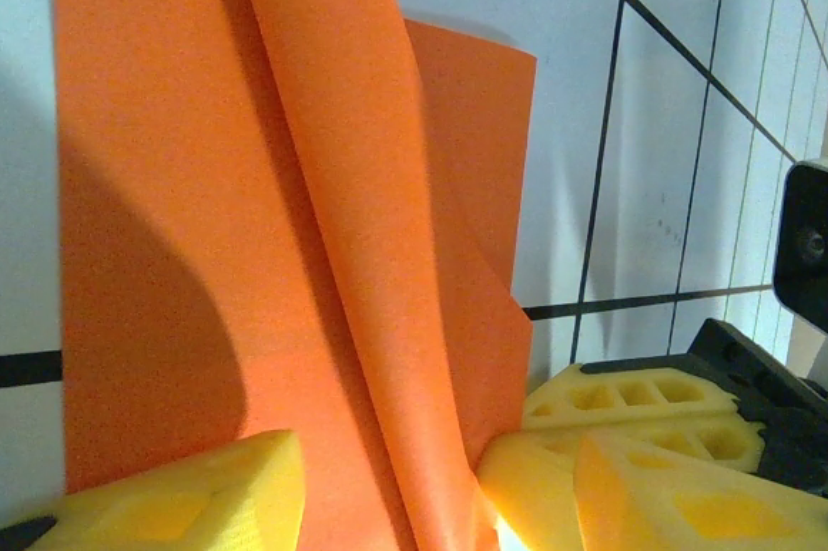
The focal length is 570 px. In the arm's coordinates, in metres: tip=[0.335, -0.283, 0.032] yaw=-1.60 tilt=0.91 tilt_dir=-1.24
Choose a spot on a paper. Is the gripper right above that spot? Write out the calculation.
Paper: at (188, 194)
Where the gripper would land: (342, 417)
Gap right in the picture ≈ -0.028 m
Gap up in the picture ≈ 0.044 m
Picture right, in the arm's axes = (cos(yaw), sin(yaw)) = (cos(-1.60), sin(-1.60)) = (-0.029, -1.000)
Picture up, in the arm's axes = (-sin(yaw), cos(yaw)) = (1.000, -0.029)
Move = gap right × picture right + gap up × picture up = -0.028 × (-0.029, -1.000) + 0.044 × (1.000, -0.029) = (0.045, 0.027) m
New position = tip + move = (0.335, -0.283) + (0.045, 0.027) = (0.380, -0.256) m
Length of the move = √(0.045² + 0.027²) = 0.052 m
Lined up (within 0.02 m)? 0.052 ≥ 0.02, so no
